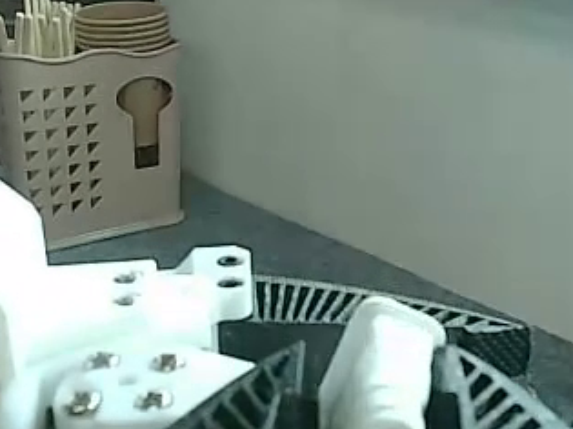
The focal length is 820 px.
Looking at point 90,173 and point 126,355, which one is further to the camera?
point 90,173

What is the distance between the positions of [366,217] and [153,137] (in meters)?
0.20

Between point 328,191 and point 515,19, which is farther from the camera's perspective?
point 328,191

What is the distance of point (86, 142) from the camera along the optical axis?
2.339 ft

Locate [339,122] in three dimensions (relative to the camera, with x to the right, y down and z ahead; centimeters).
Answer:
(4.6, -8.1, 72.1)

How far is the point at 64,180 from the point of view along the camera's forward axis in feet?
2.33

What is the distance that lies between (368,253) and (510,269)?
0.470ft

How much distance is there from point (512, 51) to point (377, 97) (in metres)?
0.14

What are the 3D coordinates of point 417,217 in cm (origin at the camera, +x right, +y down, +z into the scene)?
(11.0, 0.2, 68.1)

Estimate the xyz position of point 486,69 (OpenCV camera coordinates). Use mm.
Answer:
(149, -109, 601)

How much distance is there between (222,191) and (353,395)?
72.2cm

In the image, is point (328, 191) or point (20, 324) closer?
point (20, 324)

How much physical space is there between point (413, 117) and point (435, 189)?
0.204 feet

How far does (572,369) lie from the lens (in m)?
0.54

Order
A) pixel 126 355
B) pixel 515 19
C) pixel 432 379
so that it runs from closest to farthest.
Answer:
1. pixel 432 379
2. pixel 126 355
3. pixel 515 19

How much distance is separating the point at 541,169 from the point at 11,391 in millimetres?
513

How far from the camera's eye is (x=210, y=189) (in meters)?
0.83

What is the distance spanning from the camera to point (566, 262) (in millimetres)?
590

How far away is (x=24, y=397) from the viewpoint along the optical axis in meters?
0.14

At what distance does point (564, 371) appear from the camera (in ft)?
1.75

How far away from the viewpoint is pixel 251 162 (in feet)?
2.68

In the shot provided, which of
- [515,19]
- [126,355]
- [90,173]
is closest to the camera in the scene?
[126,355]

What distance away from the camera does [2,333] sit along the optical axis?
133 millimetres
